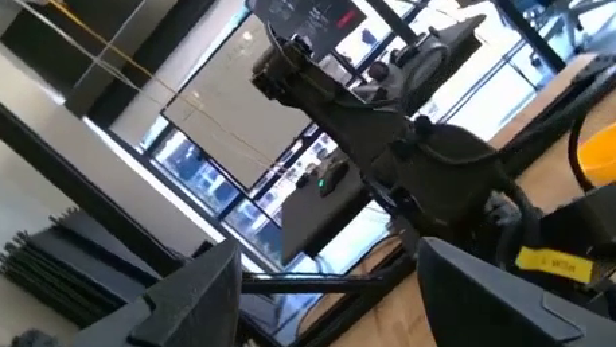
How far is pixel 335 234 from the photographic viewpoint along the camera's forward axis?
1.120m

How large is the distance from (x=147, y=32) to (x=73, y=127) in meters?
0.921

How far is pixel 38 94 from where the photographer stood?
3.211 meters

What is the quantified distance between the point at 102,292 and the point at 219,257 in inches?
119.10

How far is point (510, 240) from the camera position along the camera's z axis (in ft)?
1.034

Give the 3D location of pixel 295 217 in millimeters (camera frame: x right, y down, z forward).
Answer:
(-41, 139, 1374)

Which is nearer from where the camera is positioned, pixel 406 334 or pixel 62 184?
pixel 406 334

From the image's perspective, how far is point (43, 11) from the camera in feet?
10.748

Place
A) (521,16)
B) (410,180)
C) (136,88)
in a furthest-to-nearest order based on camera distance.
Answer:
(136,88)
(521,16)
(410,180)

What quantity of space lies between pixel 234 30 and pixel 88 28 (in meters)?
1.145

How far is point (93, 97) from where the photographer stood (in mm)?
3396

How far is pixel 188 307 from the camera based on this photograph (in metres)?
0.068

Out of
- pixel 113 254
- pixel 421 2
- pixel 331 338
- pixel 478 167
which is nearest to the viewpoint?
pixel 478 167

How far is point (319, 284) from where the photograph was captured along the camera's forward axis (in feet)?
2.440

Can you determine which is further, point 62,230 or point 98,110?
point 98,110

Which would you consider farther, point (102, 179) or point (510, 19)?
point (102, 179)

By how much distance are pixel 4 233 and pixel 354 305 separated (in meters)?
3.066

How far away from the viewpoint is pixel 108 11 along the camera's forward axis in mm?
3306

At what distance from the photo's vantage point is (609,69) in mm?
680

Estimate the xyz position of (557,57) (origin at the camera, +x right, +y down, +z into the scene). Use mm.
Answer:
(1524, -710, 2713)

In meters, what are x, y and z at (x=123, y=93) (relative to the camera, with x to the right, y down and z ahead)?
(-1.481, -0.639, 3.436)

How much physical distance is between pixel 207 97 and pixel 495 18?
215.3 cm

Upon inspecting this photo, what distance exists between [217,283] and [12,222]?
3.633 m
